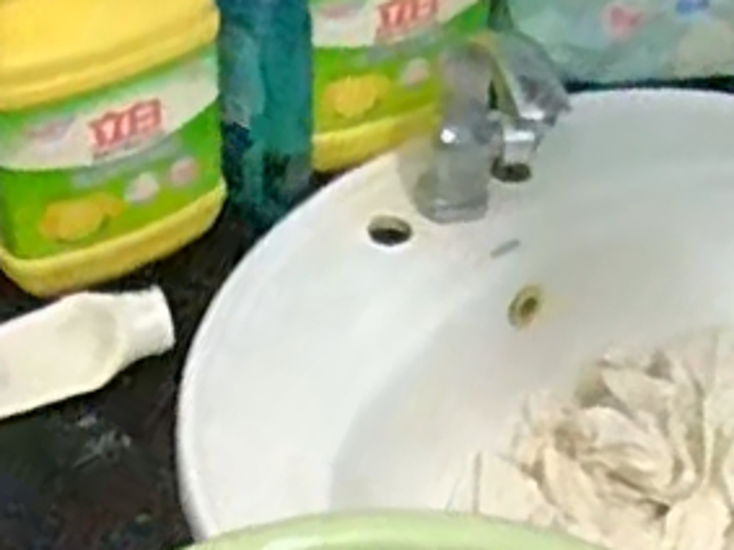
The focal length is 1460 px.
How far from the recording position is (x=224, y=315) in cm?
83.3

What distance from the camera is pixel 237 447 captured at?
0.778 meters

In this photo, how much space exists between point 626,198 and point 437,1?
17.5 centimetres

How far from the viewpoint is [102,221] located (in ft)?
2.761

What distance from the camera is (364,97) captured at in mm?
920

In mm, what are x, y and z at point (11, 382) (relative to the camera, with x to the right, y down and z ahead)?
(-198, 60, 805)

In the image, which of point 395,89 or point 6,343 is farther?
point 395,89

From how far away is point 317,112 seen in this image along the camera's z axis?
0.900 metres

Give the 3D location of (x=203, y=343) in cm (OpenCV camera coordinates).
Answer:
(-9.2, 3.9, 81.8)

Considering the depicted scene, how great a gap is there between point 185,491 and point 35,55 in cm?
24.2

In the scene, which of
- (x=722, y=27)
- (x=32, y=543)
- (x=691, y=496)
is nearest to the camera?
(x=32, y=543)

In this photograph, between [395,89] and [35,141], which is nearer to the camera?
[35,141]

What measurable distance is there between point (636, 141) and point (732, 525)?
0.246 m

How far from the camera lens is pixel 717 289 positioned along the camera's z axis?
94.0 cm

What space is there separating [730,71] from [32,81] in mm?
497

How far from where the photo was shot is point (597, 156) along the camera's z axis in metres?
0.937

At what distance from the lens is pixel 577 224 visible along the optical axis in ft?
3.097

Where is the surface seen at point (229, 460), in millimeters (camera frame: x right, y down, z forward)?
(-73, 99, 773)

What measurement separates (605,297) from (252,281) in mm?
241

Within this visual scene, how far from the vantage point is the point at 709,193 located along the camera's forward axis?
935mm

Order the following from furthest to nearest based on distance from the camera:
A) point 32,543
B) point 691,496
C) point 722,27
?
point 722,27 > point 691,496 > point 32,543

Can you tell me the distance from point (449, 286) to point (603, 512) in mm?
165

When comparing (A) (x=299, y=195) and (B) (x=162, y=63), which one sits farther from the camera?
(A) (x=299, y=195)
